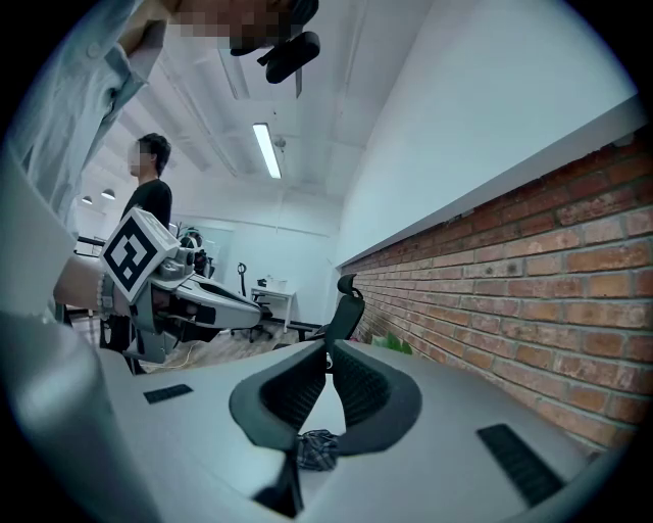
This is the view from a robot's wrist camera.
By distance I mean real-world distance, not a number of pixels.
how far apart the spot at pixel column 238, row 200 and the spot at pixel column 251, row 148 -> 59.8 in
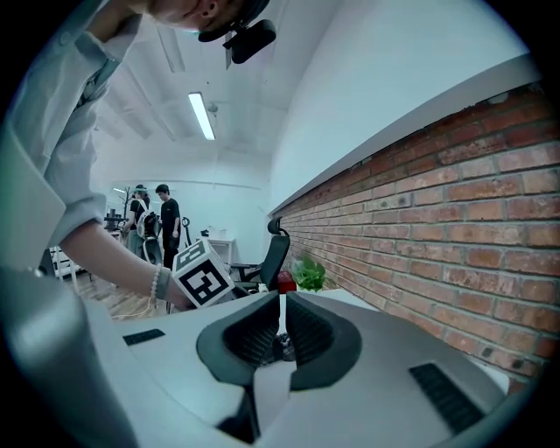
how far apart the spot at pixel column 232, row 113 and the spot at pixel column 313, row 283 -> 127.1 in
